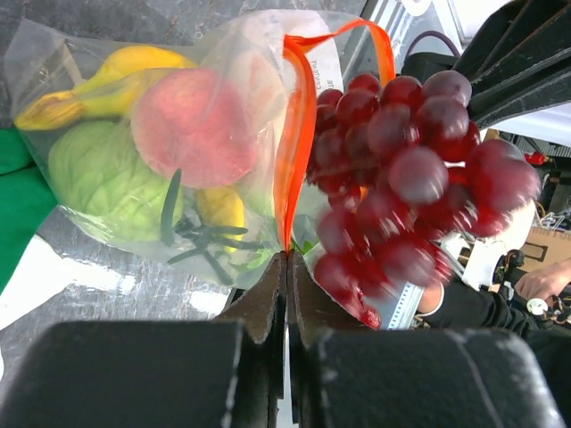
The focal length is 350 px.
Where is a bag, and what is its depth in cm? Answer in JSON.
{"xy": [169, 149], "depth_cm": 20.0}
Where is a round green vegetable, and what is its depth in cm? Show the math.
Pixel: (113, 195)
Edge pixels: (68, 130), (150, 240)
Span in pixels = sqrt((150 - 68)^2 + (240 - 130)^2) = 137 px
True span: about 9.1 cm
Depth = focal length * true span / span in pixels = 350 * 9.1 / 137 = 23.2 cm
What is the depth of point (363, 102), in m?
0.16
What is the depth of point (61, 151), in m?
0.23
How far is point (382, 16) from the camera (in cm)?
52.9
